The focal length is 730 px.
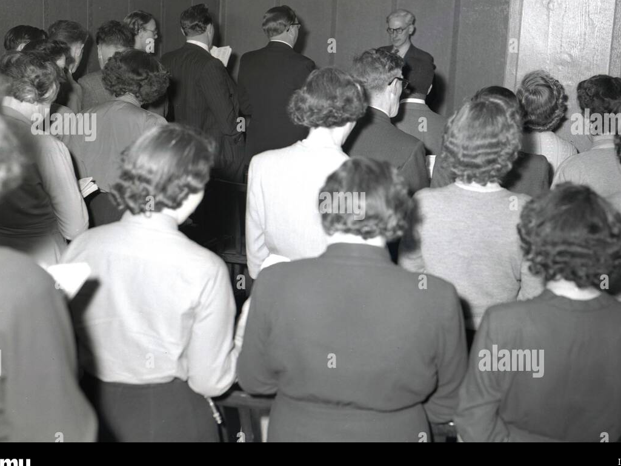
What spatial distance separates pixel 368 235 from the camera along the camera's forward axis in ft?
5.42

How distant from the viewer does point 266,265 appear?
243 centimetres

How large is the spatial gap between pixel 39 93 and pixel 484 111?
5.35ft

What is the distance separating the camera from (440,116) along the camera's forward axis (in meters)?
3.74

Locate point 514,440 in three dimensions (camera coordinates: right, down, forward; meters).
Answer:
(0.46, 0.47, 1.64)

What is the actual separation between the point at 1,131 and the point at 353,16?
6.17 meters

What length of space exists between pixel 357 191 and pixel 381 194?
58mm

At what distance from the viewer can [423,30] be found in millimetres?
6797

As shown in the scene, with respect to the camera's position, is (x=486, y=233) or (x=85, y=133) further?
(x=85, y=133)

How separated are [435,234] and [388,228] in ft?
1.80

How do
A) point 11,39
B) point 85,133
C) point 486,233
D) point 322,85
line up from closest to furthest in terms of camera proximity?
1. point 486,233
2. point 322,85
3. point 85,133
4. point 11,39

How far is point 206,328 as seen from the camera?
1.74 m

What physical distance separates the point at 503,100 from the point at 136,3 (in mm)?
4311

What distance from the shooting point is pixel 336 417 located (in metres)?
1.66

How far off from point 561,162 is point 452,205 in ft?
4.45

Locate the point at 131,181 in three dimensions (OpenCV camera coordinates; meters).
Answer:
(-0.43, -0.12, 1.76)

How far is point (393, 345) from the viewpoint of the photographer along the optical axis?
5.26 feet

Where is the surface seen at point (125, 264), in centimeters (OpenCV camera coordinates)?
(-44, 7, 173)

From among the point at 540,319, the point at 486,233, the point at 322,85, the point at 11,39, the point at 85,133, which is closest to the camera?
the point at 540,319

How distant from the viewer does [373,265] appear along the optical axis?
164 centimetres

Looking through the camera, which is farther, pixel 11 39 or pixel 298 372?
pixel 11 39

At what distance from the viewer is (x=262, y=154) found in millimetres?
2502
